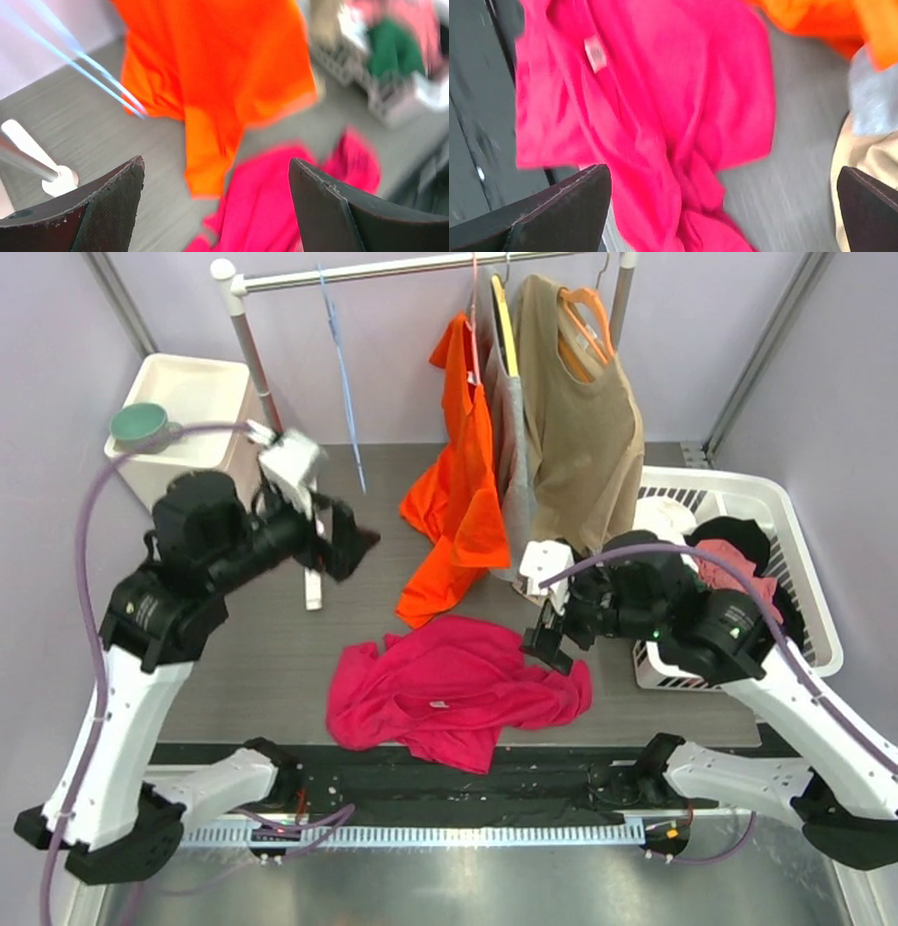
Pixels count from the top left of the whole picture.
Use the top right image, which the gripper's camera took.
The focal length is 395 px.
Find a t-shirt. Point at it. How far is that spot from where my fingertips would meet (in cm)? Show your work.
Where the fingertips would meet: pixel (722, 173), depth ≈ 14.9 cm
T-shirt: pixel (649, 66), depth ≈ 39.9 cm
Ahead = object depth − fingertip depth = 39.9 − 14.9 = 25.0 cm
Right of the fingertips ≈ -7.9 cm
Down from the fingertips ≈ -7.8 cm
Total distance = √(ahead² + right² + down²) = √(25.0² + (-7.9)² + (-7.8)²) = 27.4 cm
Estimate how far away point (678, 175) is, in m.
0.38
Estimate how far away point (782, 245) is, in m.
0.44
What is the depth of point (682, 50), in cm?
40.0
